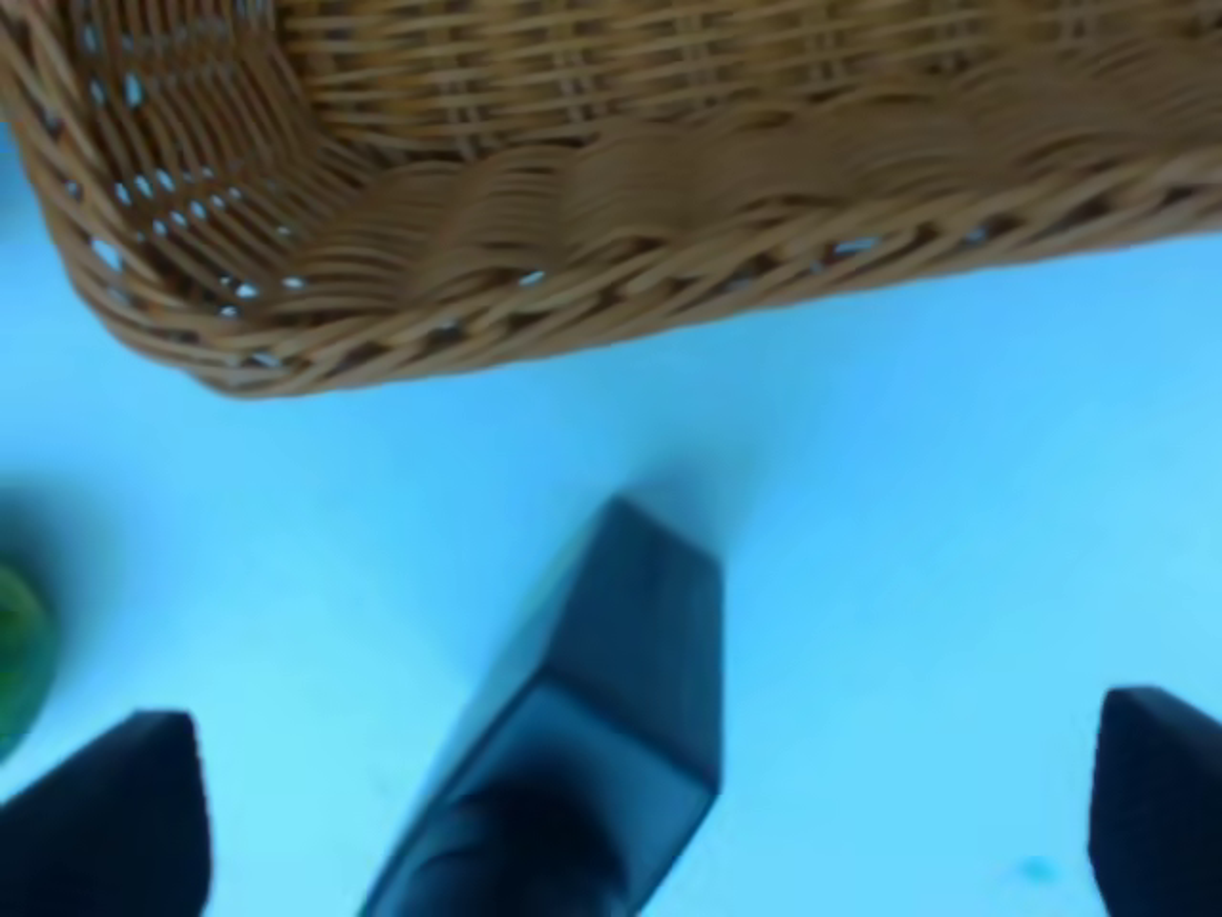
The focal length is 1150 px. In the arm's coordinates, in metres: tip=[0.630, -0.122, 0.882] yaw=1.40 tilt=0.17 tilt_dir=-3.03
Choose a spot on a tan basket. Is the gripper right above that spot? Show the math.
Tan basket: pixel (302, 195)
Spot straight below the gripper: (659, 453)
Error right in the image ≈ -0.069 m
Error up in the image ≈ 0.059 m
Image right, in the arm's axes = (cos(yaw), sin(yaw)) = (cos(1.40), sin(1.40)) = (0.170, 0.985)
Image up, in the arm's axes = (-sin(yaw), cos(yaw)) = (-0.985, 0.170)
Move = error right × image right + error up × image up = -0.069 × (0.170, 0.985) + 0.059 × (-0.985, 0.170) = (-0.070, -0.058) m
New position = tip + move = (0.630, -0.122) + (-0.070, -0.058) = (0.560, -0.180) m
Length of the move = √((-0.070)² + (-0.058)²) = 0.091 m
Lined up (within 0.02 m)? 0.091 ≥ 0.02, so no
